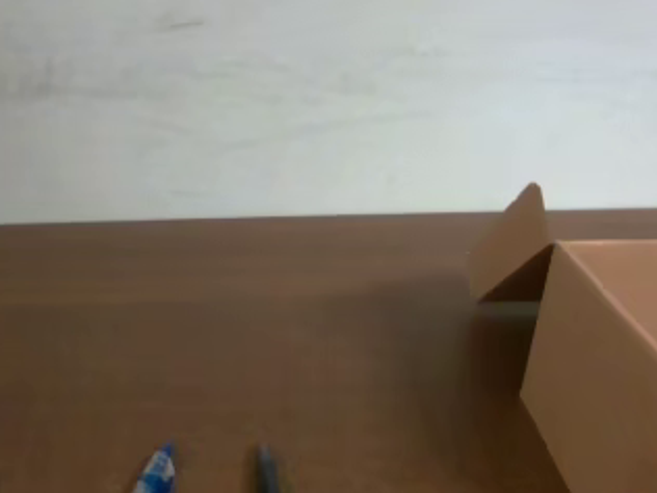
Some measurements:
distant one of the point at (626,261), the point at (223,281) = the point at (223,281)
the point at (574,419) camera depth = 0.332 m
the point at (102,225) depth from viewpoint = 0.606 m
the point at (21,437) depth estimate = 0.348 m
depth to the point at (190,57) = 0.568 m
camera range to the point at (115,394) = 0.385 m
